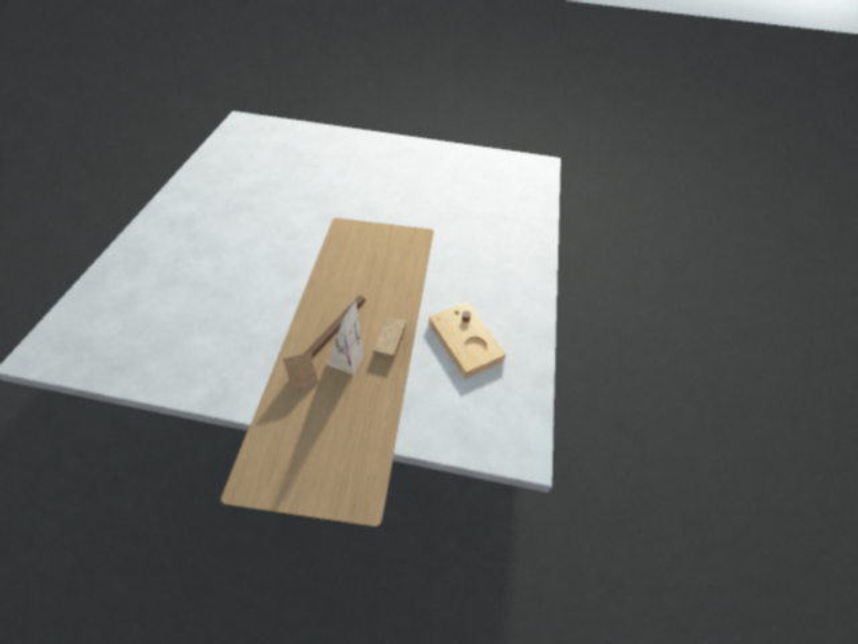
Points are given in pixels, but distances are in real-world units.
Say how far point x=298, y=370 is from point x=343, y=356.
about 8.4 cm
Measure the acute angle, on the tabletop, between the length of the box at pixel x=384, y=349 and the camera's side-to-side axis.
about 75 deg
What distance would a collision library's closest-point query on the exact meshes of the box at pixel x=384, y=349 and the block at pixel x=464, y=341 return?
about 4.5 cm
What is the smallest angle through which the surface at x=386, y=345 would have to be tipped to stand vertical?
about 89 deg
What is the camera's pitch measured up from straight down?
about 38 deg
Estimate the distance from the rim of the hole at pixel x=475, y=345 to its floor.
about 0.9 cm
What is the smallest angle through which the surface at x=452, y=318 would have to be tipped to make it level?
about 2 deg
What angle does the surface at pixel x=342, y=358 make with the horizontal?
about 90 deg
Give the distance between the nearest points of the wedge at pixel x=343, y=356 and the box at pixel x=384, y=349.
about 1.9 cm
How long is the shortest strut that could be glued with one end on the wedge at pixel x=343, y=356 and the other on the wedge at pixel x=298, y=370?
about 2.2 cm
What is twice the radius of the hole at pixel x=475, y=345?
about 4.4 cm
